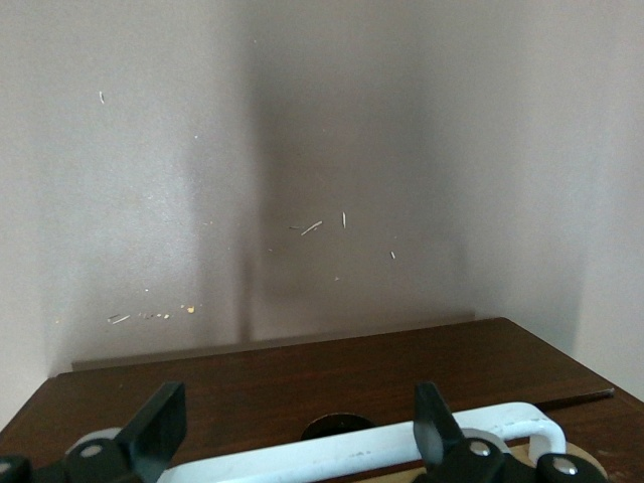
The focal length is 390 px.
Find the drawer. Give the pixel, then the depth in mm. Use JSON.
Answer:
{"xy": [302, 378], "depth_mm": 240}

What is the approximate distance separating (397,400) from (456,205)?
152 millimetres

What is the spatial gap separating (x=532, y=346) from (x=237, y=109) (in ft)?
0.84

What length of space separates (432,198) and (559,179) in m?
0.11

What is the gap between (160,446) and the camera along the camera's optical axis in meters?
0.13

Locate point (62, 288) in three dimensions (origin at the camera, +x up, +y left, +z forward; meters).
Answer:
(-0.027, 0.166, 0.245)

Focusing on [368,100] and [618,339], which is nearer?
[368,100]

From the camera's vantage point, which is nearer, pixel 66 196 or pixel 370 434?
pixel 370 434

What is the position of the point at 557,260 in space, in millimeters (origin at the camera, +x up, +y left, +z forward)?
(-12, -197, 327)

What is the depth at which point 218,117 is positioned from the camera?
0.799 feet

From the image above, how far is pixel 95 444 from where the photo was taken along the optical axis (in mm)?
108

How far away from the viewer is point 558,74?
28.9 centimetres

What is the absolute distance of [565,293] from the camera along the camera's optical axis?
336mm

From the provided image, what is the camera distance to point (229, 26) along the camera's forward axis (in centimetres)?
23.4

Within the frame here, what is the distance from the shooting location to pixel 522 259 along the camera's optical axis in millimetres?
319

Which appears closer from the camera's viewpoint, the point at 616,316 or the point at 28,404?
the point at 28,404

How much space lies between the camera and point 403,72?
0.863ft

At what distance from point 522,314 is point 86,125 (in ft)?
1.15
